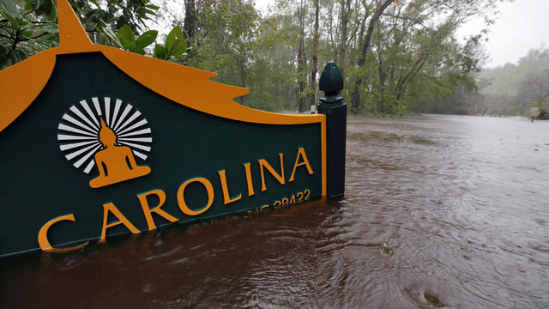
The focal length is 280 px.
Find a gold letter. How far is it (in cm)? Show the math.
Pixel: (45, 235)
Opposite edges: (38, 242), (75, 221)
Span in pixels = √((75 - 38)² + (242 - 221)²) = 43 px
Actual span ≈ 14.8 cm
Distance from the camera = focal length × actual span / span in pixels = 280 × 14.8 / 43 = 96.4 cm
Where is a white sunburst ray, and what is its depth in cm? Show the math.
Pixel: (75, 130)
Opposite edges: (57, 126), (96, 135)
Span in pixels = √((96 - 57)² + (135 - 126)²) = 40 px
Actual span ≈ 13.3 cm
Distance from the camera = focal length × actual span / span in pixels = 280 × 13.3 / 40 = 93.1 cm
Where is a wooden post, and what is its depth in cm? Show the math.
Pixel: (334, 127)
Opposite edges: (332, 62), (337, 196)
Span in pixels = √((337 - 332)² + (196 - 62)²) = 134 px
Actual span ≈ 70.0 cm
Distance from the camera = focal length × actual span / span in pixels = 280 × 70.0 / 134 = 146.3 cm
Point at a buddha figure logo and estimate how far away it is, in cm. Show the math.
Pixel: (105, 140)
Opposite edges: (62, 118), (150, 169)
Span in pixels = √((150 - 62)² + (169 - 118)²) = 102 px
Actual span ≈ 35.9 cm
Distance from the camera = focal length × actual span / span in pixels = 280 × 35.9 / 102 = 98.5 cm
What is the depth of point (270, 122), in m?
1.282
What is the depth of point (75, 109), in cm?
93.0
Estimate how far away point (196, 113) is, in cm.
111.6
